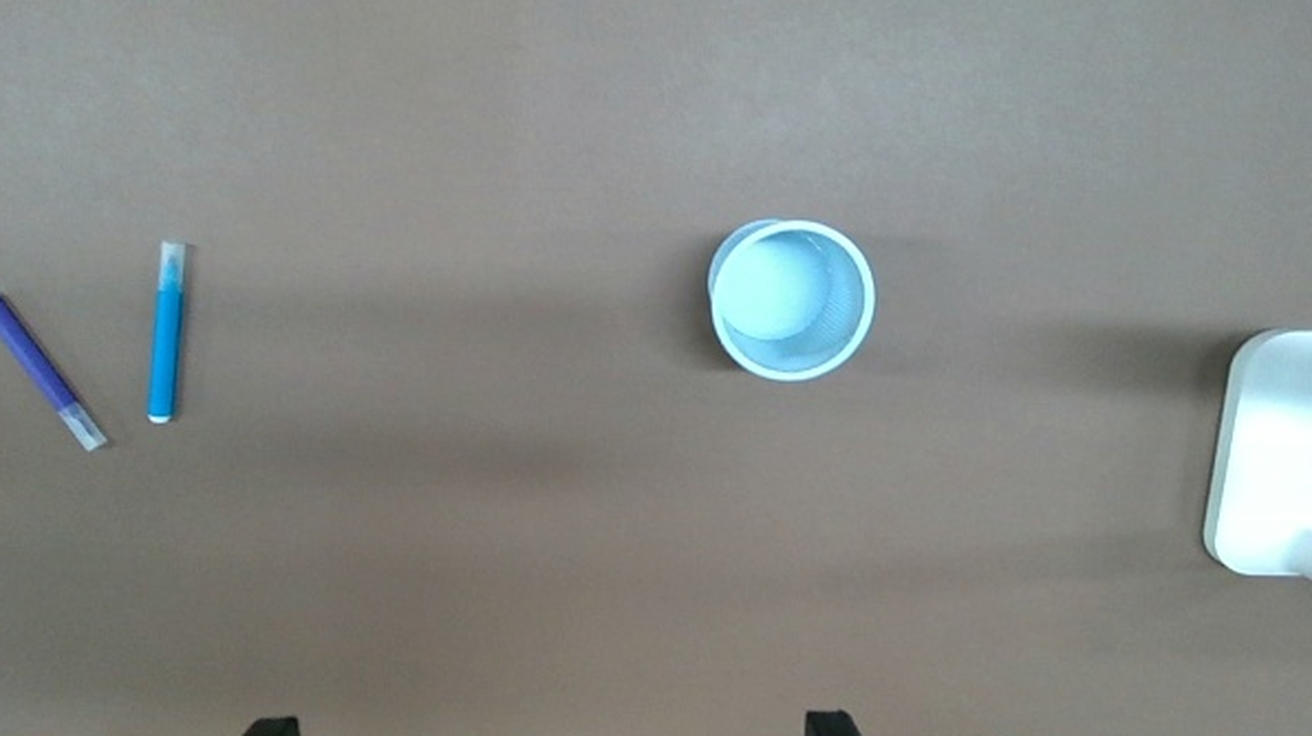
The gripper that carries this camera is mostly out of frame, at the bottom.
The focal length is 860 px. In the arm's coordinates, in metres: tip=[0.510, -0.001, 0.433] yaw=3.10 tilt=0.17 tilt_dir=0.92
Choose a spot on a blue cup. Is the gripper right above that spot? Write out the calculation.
Blue cup: at (790, 280)
Spot straight below the gripper: (651, 343)
Error right in the image ~ 0.091 m
Error up in the image ~ 0.043 m
Image right, in the arm's axes = (cos(yaw), sin(yaw)) = (cos(3.10), sin(3.10)) = (-0.999, 0.042)
Image up, in the arm's axes = (-sin(yaw), cos(yaw)) = (-0.042, -0.999)
Move = error right * image right + error up * image up = 0.091 * (-0.999, 0.042) + 0.043 * (-0.042, -0.999) = (-0.093, -0.039) m
Target = tip + move = (0.510, -0.001) + (-0.093, -0.039) = (0.417, -0.040) m
Length of the move = sqrt((-0.093)**2 + (-0.039)**2) = 0.101 m
Lined up (within 0.02 m)? 0.101 >= 0.02, so no
